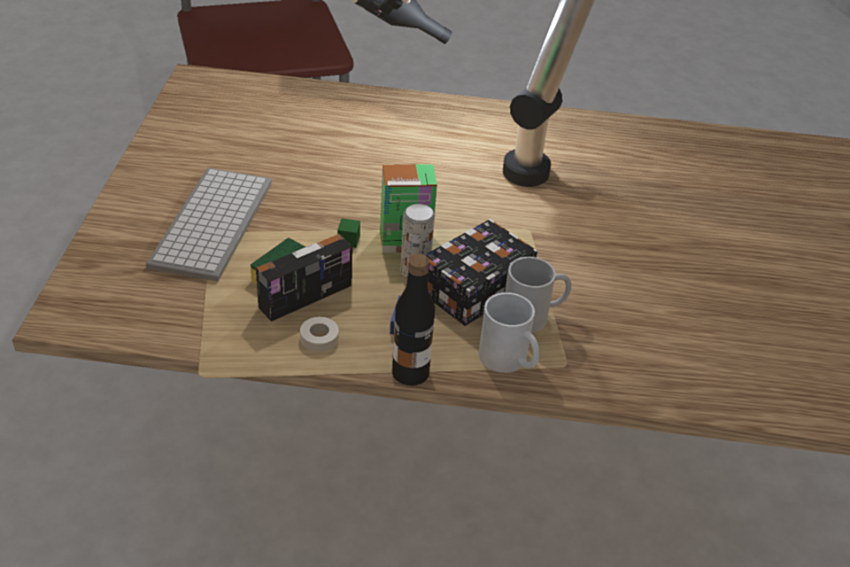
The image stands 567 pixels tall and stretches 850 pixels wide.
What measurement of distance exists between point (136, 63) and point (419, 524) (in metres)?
2.157

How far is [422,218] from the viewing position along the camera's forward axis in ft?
5.660

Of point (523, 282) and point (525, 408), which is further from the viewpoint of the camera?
point (523, 282)

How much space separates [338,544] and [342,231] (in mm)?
736

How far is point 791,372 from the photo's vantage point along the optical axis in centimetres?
169.5

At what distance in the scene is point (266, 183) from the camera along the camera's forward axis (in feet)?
6.477

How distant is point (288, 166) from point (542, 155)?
1.651 feet

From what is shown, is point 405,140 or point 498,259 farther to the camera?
point 405,140

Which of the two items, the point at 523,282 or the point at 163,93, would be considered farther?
the point at 163,93

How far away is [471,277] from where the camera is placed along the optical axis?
1.702 meters

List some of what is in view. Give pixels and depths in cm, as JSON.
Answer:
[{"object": "mug", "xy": [536, 295], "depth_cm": 167.0}, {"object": "can", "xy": [416, 233], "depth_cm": 173.4}]

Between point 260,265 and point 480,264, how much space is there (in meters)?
0.373

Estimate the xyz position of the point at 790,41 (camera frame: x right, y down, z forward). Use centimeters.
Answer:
(144.2, -95.6, 407.8)

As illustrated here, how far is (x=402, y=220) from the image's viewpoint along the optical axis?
1816 millimetres

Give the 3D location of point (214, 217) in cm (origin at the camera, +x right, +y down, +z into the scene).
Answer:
(-38.3, -12.0, 188.2)

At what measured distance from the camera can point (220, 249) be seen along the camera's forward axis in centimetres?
181.5

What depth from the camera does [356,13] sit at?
13.222 ft

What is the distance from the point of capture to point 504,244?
177.5cm
